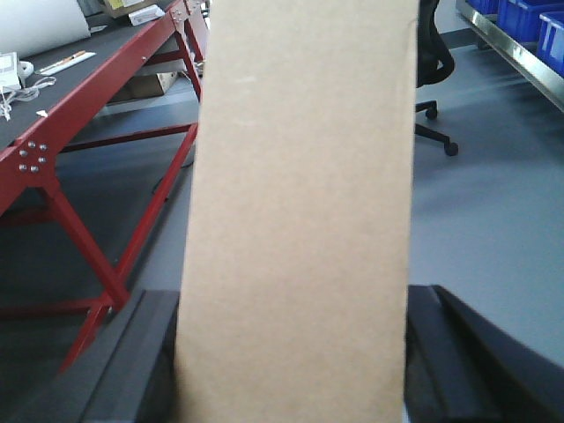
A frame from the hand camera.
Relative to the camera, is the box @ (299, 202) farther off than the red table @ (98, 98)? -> No.
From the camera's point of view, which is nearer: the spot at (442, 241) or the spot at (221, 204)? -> spot at (221, 204)
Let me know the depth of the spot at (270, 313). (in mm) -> 87
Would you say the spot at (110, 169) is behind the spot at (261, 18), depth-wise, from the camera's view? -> Yes.
